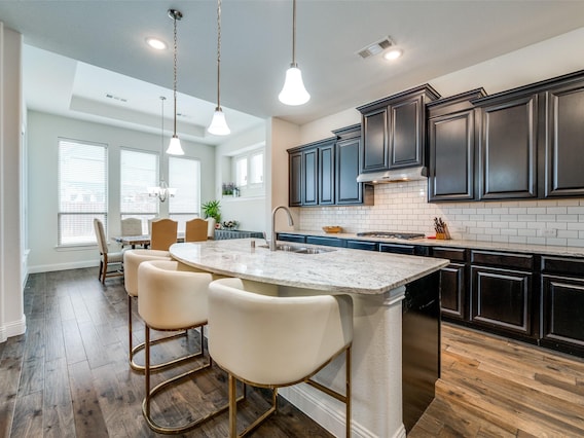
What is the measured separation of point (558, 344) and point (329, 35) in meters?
3.51

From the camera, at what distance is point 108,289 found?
450 cm

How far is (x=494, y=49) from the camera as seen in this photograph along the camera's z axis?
9.33 feet

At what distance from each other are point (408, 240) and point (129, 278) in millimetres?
2849

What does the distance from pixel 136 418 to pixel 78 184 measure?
6102mm

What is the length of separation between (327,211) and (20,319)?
4.17 m

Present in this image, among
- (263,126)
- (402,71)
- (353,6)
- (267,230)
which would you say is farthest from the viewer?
(263,126)

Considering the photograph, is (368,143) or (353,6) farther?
(368,143)

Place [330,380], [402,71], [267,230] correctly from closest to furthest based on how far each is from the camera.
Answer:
1. [330,380]
2. [402,71]
3. [267,230]

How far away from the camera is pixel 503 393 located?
1756 mm

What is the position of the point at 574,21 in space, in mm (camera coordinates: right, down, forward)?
(2634, -1844, 2383)

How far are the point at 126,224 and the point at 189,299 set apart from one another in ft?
16.6

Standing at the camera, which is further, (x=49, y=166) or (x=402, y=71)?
(x=49, y=166)

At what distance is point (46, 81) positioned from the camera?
4.37 meters

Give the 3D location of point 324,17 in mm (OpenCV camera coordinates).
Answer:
(303, -1843, 2455)

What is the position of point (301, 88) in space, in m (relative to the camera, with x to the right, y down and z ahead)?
(0.07, -0.88, 1.82)

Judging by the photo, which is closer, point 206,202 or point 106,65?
point 106,65

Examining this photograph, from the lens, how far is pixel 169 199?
7.31 metres

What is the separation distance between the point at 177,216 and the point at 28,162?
9.86 ft

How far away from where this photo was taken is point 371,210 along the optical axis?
4.22 m

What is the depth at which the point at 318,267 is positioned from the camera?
1.51 meters

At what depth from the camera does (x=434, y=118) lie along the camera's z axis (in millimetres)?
3134

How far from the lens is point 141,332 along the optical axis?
2.88 m
